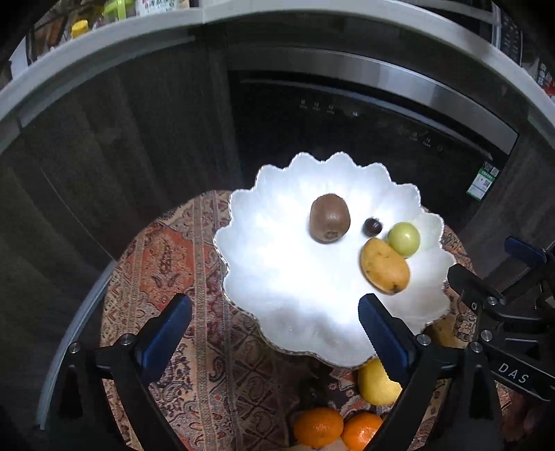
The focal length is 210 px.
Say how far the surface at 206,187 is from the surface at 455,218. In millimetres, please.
623 millimetres.
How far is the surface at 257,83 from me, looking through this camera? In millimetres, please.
354 millimetres.
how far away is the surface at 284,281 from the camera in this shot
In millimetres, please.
254 millimetres.
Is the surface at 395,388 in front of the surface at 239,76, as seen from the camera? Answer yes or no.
Yes.
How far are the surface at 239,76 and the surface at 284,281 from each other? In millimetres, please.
414 millimetres.
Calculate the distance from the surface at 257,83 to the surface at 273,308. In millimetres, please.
412 millimetres.
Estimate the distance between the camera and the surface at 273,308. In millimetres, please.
221 millimetres.
